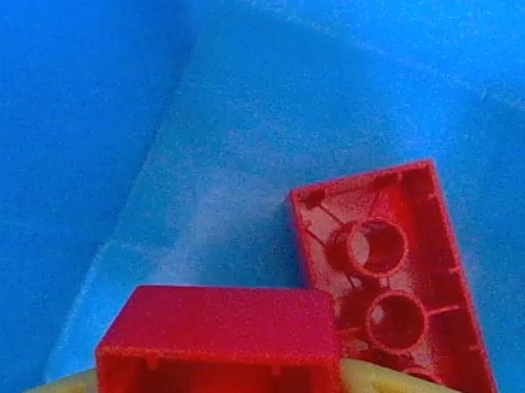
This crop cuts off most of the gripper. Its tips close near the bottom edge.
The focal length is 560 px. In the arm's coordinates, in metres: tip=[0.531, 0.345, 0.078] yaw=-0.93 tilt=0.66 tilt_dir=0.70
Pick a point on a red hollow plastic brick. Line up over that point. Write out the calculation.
Red hollow plastic brick: pixel (219, 378)
Spot straight below the gripper: (229, 390)
Gap right in the picture ≈ -0.001 m
Gap up in the picture ≈ 0.005 m
Picture right, in the arm's axes = (cos(yaw), sin(yaw)) = (cos(-0.93), sin(-0.93)) = (0.598, -0.802)
Picture up, in the arm's axes = (-sin(yaw), cos(yaw)) = (0.802, 0.598)
Move = gap right × picture right + gap up × picture up = -0.001 × (0.598, -0.802) + 0.005 × (0.802, 0.598) = (0.003, 0.004) m
Target = tip + move = (0.531, 0.345) + (0.003, 0.004) = (0.534, 0.349) m
Distance to move = √(0.003² + 0.004²) = 0.005 m
Lined up already (within 0.02 m)? 0.005 < 0.02, so yes
